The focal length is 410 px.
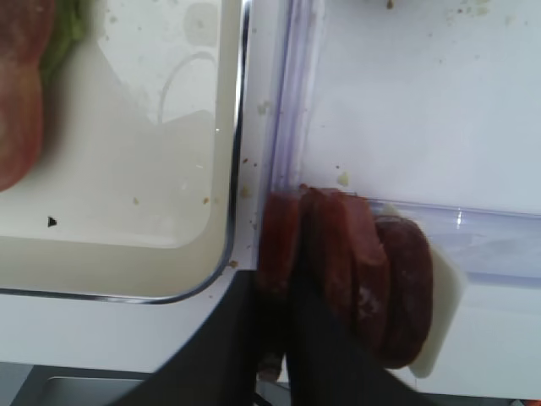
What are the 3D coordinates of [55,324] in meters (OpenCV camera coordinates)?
(-0.100, 0.061, 0.191)

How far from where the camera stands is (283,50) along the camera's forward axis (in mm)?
152

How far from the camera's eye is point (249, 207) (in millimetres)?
173

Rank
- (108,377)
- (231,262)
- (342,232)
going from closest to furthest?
(342,232) < (231,262) < (108,377)

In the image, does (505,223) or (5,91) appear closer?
(5,91)

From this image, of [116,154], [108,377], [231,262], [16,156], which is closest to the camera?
[16,156]

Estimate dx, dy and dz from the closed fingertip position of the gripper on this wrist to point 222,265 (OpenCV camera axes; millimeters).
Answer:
(-18, -5, 33)

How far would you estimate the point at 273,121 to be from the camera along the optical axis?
0.161m

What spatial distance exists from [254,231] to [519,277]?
0.121 meters

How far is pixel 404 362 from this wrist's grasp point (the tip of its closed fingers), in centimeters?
4.3

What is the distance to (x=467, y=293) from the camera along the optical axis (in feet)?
0.626

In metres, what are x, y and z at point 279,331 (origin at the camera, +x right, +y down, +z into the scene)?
(0.001, 0.031, 0.090)

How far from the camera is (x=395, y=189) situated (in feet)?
0.563

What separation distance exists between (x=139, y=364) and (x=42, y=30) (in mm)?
154

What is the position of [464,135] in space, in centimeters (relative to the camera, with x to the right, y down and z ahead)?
(7.5, -2.2, 16.4)

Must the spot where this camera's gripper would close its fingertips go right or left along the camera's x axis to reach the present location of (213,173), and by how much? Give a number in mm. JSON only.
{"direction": "left", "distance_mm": 24}

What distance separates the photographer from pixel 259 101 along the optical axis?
15.8cm

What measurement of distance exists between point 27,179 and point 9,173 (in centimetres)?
2.3

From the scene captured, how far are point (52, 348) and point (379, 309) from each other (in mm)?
162

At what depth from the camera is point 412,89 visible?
0.157 metres

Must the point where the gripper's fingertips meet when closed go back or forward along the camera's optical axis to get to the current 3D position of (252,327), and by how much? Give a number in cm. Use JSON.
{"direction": "back", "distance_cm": 3.3}

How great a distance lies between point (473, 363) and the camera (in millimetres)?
207

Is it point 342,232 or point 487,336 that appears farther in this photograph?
point 487,336

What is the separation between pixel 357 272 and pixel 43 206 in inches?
5.08

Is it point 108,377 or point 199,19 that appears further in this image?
point 108,377

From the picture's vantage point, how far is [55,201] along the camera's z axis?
16.8 centimetres

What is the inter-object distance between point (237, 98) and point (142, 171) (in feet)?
0.158
